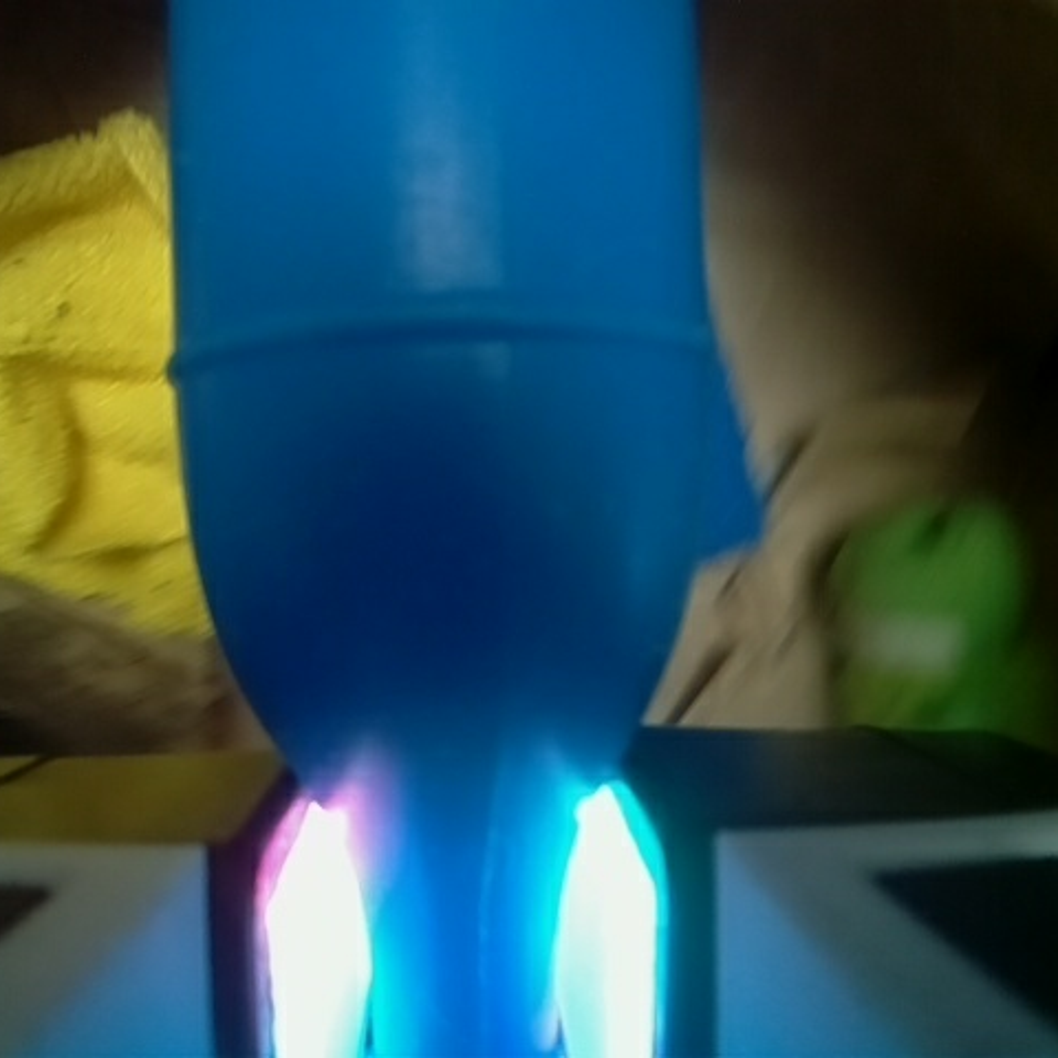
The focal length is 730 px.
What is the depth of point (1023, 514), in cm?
14.4
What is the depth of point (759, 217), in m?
0.15
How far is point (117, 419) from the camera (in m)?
0.13
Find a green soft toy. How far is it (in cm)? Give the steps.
Position in the image: (940, 655)
Endpoints: (836, 622), (1026, 622)
Size in pixels = 1026 − 836 = 190 px
Actual size ≈ 3.6 cm
Depth = focal length × actual size ÷ size in pixels = 730 × 3.6 ÷ 190 = 13.8 cm
